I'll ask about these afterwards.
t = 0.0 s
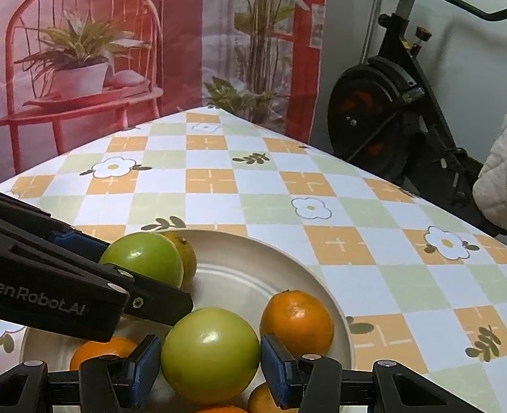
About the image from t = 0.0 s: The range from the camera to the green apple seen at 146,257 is 16.4 centimetres.
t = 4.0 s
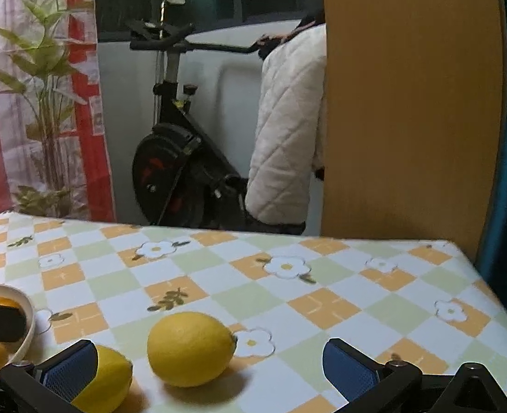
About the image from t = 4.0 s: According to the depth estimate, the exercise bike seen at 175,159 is 130.2 centimetres from the camera.
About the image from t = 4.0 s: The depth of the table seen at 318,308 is 33.3 centimetres.
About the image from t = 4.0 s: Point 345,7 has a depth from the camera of 51.1 centimetres.
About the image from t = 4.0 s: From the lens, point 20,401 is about 5.4 centimetres away.
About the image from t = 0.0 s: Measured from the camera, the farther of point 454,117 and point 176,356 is point 454,117.
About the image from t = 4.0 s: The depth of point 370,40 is 50.7 centimetres.
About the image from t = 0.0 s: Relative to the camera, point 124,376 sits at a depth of 9.1 centimetres.
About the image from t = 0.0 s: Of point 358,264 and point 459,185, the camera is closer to point 358,264.
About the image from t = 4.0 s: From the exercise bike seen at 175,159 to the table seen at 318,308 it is 107.2 centimetres.
